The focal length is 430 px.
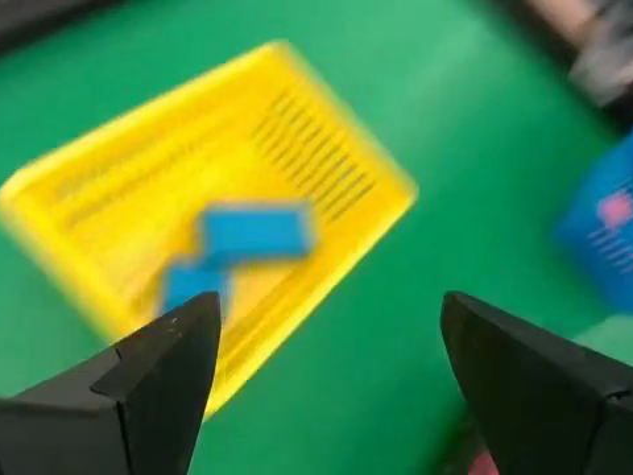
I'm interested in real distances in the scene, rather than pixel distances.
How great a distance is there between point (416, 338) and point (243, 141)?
15.9 cm

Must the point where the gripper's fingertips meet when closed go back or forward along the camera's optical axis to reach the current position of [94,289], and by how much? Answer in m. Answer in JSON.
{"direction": "forward", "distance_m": 0.036}

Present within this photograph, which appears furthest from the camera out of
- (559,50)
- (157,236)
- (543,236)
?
(559,50)

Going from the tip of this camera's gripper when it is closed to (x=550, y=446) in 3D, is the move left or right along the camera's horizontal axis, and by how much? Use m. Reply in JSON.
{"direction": "right", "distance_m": 0.034}

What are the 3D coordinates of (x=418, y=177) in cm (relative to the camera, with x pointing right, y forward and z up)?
(7.5, 32.0, 4.4)

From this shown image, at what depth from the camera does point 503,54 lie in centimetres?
43.8

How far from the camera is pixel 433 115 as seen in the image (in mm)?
355

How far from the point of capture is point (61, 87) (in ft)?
0.740

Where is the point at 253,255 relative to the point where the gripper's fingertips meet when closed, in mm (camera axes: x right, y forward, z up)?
(-36, 110, 11)

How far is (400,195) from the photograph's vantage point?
0.734ft

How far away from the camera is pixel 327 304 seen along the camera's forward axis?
0.813 ft

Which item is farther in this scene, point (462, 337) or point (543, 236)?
point (543, 236)

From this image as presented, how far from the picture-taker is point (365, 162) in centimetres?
22.5

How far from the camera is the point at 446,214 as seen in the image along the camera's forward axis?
318 millimetres

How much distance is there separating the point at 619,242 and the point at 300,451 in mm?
271

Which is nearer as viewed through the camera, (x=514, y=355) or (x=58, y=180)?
(x=514, y=355)

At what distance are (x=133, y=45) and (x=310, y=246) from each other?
6.52 inches

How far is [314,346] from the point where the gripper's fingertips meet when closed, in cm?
13.0

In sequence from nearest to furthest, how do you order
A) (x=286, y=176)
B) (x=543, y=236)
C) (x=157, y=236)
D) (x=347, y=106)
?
(x=157, y=236) < (x=286, y=176) < (x=347, y=106) < (x=543, y=236)

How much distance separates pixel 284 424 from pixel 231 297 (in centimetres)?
6.9

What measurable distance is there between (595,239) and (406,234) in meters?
0.153

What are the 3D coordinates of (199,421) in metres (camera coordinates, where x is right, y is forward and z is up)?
(-0.025, 0.088, -0.039)

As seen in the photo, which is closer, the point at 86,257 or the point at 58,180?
the point at 58,180

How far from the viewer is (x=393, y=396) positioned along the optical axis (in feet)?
0.798

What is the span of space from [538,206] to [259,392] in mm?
288

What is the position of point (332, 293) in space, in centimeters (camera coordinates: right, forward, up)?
(0.9, 25.2, -3.3)

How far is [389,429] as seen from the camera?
9.23 inches
